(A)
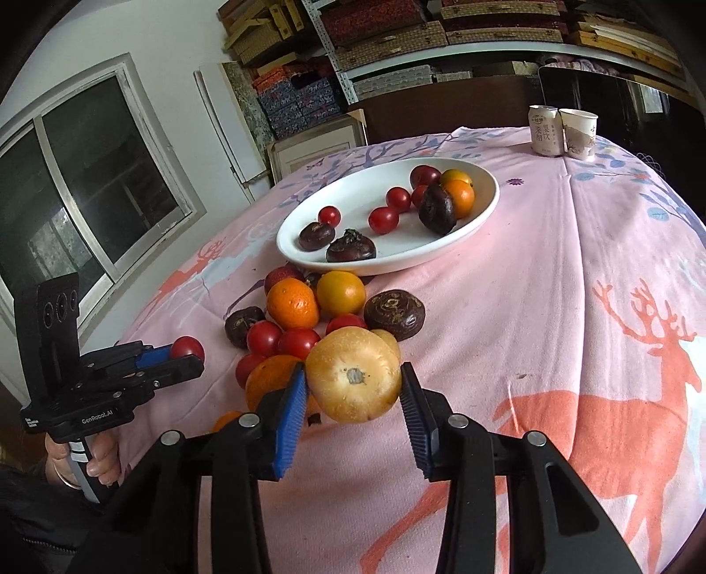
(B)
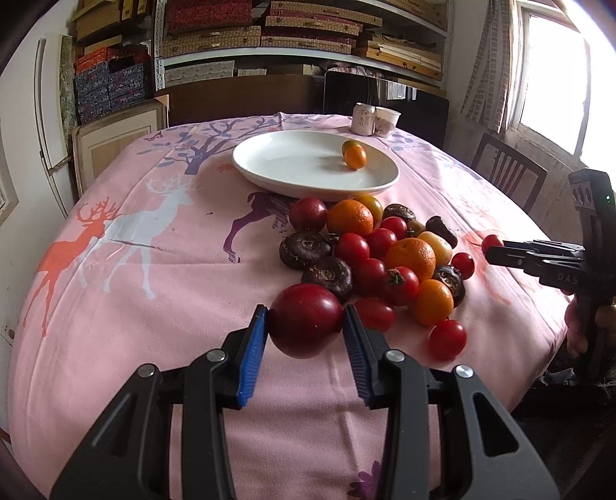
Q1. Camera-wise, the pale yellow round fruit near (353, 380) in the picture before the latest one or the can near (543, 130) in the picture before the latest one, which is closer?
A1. pale yellow round fruit

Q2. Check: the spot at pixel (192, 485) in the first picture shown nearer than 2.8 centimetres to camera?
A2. No.

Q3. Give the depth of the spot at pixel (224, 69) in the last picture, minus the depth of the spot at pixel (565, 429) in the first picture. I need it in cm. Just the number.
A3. 86.1

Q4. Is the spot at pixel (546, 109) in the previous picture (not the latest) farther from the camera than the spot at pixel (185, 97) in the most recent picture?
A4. No.

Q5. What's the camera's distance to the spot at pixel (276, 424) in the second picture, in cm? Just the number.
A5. 10.8

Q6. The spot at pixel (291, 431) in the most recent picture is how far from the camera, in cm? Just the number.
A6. 10.5

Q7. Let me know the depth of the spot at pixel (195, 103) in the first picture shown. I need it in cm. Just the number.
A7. 100.6

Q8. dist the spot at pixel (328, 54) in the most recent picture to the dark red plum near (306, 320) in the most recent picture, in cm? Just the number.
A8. 150.4

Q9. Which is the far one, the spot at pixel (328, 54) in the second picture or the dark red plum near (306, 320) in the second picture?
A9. spot at pixel (328, 54) in the second picture

